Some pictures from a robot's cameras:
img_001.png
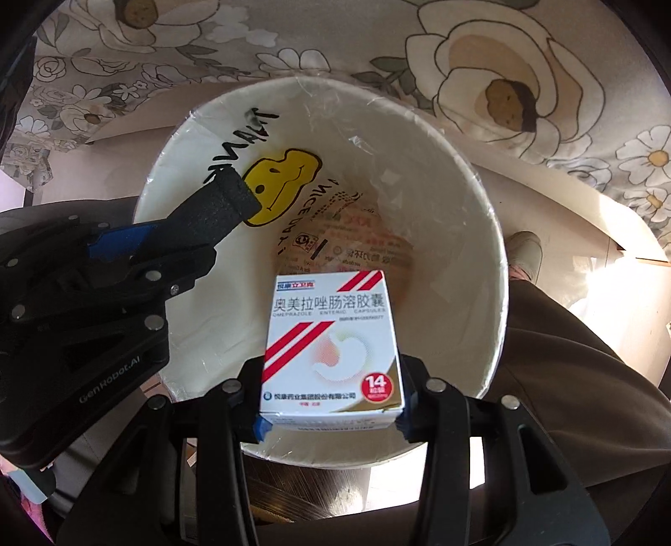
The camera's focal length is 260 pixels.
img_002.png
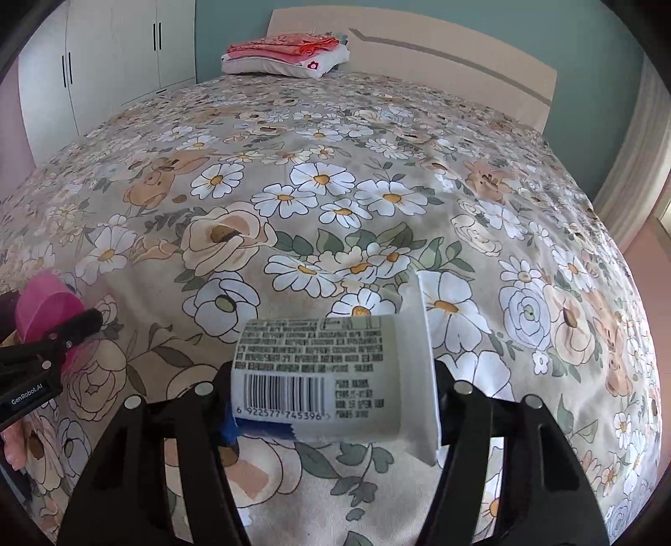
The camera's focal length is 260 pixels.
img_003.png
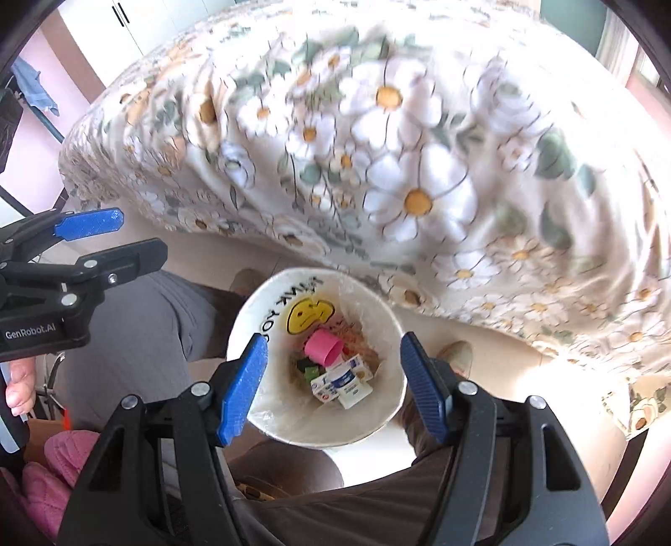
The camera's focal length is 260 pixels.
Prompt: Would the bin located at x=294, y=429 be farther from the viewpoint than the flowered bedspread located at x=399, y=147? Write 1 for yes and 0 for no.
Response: 1

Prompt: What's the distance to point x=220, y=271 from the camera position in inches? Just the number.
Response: 28.4

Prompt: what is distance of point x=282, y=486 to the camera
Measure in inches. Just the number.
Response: 11.4

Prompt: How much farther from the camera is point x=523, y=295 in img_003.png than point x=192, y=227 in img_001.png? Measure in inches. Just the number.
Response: 3.7

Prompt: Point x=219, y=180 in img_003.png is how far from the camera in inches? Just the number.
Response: 9.5

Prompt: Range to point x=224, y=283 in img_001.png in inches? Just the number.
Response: 10.2

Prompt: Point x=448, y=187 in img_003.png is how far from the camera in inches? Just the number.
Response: 5.7

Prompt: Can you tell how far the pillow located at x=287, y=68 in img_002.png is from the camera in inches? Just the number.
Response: 36.1

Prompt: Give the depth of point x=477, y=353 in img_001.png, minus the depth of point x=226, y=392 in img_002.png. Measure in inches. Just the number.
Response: 1.9

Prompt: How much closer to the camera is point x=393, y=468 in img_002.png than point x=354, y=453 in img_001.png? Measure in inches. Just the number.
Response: 1.3

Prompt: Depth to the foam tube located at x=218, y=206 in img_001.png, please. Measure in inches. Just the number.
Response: 4.8

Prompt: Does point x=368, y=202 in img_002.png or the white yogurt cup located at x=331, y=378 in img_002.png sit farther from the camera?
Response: point x=368, y=202 in img_002.png

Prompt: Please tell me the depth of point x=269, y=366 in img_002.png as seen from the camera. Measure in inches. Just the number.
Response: 2.9

